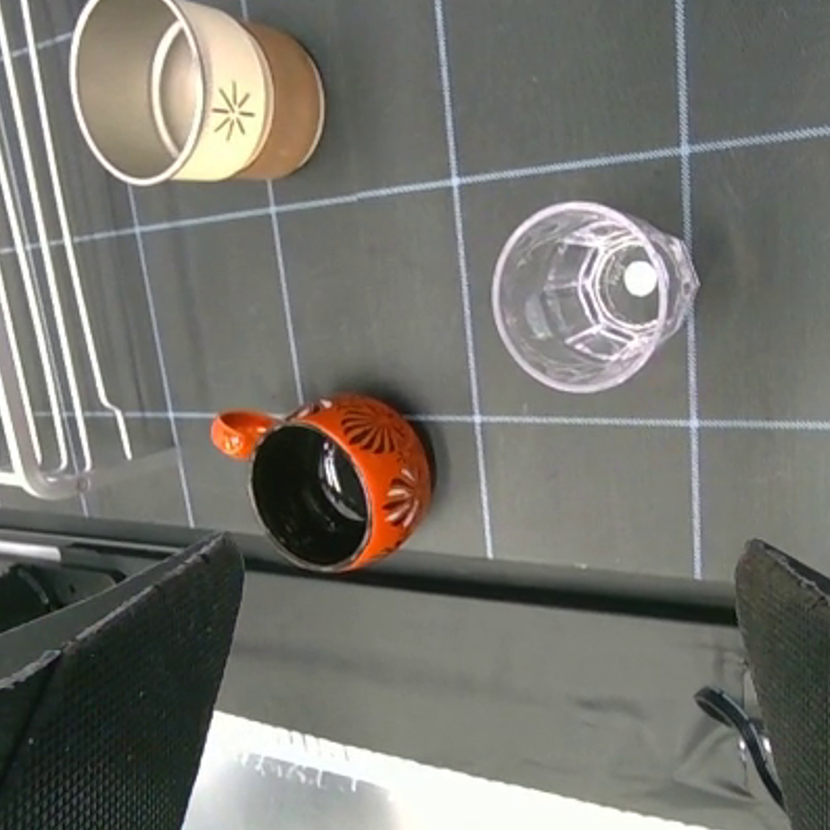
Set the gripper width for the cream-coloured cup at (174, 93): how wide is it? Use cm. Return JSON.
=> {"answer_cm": 6.7}
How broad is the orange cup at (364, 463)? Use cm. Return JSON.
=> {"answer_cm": 8.7}
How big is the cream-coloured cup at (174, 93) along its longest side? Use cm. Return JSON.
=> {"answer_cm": 10.4}
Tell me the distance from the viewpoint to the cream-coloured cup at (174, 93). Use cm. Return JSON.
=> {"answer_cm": 38.4}
